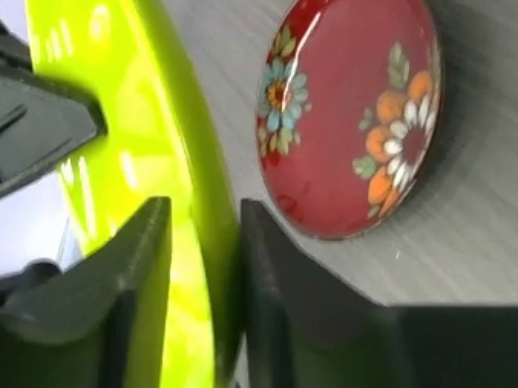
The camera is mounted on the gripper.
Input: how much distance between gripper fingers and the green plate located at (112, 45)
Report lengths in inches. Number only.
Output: 2.8
